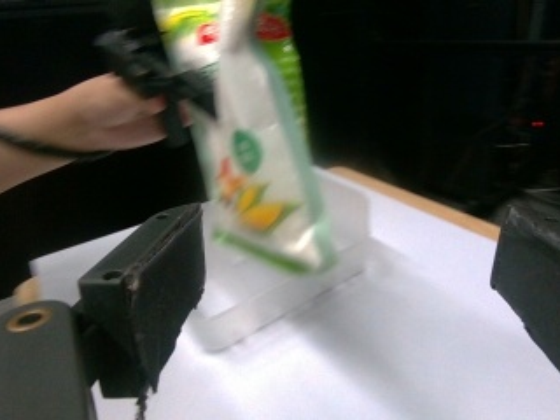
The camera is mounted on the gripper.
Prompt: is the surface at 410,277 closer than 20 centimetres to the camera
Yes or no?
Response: No.

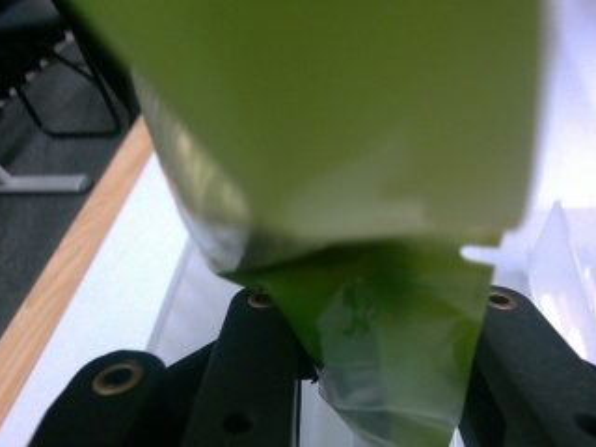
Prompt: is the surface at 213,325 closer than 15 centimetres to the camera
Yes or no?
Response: No.

